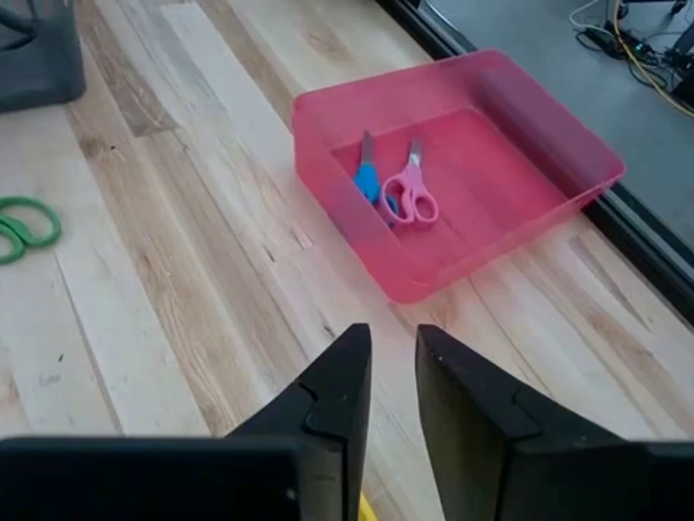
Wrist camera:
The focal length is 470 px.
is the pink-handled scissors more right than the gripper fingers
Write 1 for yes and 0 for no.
1
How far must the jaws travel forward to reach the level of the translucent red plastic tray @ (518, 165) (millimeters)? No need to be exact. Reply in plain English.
I'd say 402 mm.
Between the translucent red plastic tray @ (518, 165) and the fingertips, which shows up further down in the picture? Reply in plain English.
In the picture, the fingertips appear further down.
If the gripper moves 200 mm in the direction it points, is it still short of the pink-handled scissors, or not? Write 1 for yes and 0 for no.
1
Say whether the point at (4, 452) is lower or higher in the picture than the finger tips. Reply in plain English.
In the picture, the point at (4, 452) appears lower than the finger tips.
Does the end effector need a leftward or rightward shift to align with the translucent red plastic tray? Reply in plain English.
Hmm, right.
